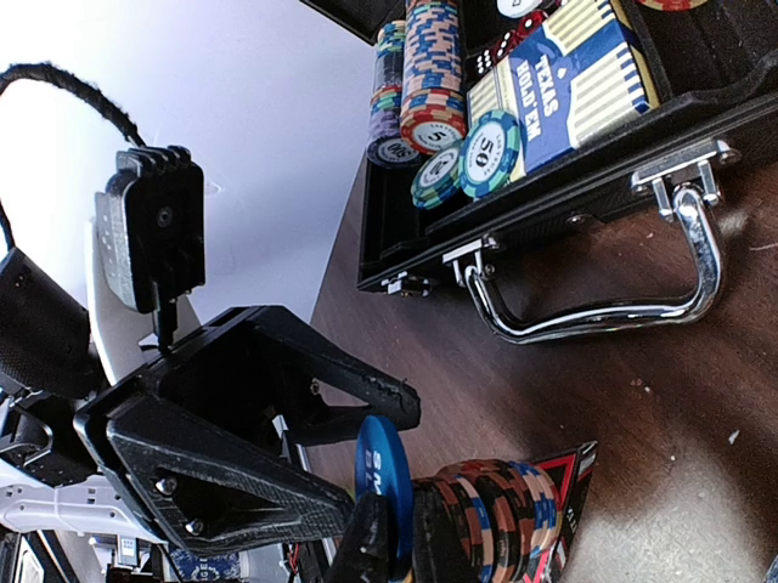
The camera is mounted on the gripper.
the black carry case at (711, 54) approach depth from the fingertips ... 54 mm
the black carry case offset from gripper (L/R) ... Right: 104 mm
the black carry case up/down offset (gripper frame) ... Up: 121 mm
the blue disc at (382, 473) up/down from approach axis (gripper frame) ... Up: 9 mm
